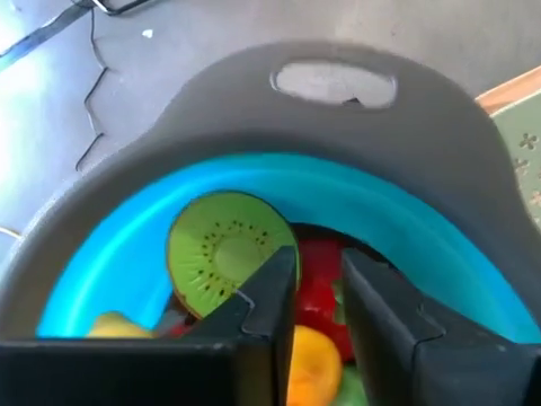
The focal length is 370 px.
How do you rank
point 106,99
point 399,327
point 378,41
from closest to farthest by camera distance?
point 399,327, point 378,41, point 106,99

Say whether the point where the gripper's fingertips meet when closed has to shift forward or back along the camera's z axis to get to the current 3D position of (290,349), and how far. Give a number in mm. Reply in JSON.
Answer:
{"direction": "back", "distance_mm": 30}

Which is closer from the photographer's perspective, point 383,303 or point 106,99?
point 383,303

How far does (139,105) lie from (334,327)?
4.762 ft

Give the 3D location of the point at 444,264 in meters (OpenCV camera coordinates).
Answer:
(0.057, 0.020, 0.117)

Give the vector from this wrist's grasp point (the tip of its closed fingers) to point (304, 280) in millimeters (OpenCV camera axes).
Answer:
(0, 11, 35)

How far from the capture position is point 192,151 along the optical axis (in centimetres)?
11.8

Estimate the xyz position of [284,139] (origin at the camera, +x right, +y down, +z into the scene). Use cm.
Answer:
(0.4, -1.9, 10.9)

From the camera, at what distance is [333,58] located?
0.337 ft

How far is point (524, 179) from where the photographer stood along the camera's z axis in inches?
6.04

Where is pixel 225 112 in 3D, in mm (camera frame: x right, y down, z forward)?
(-13, -27, 108)

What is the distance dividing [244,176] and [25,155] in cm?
176.1

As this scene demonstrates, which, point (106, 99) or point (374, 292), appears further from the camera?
point (106, 99)

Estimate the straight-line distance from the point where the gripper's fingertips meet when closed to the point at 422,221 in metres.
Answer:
0.04

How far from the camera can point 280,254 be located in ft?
0.33

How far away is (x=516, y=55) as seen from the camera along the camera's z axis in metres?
0.98

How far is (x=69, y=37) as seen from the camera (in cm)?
156.0

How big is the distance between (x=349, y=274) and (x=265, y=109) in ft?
0.17

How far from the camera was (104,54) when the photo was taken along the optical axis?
1.50 meters

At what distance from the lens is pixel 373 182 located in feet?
0.37

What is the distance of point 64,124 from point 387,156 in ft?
5.55

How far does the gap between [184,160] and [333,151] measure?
1.92 inches

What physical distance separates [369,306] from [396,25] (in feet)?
4.21

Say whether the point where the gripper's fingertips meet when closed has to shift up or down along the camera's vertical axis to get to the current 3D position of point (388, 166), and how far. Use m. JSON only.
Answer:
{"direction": "up", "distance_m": 0.030}

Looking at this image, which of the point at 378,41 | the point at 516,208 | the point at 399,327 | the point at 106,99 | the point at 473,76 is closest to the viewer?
the point at 399,327

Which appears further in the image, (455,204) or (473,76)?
(473,76)

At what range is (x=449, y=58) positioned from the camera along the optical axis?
3.431 feet
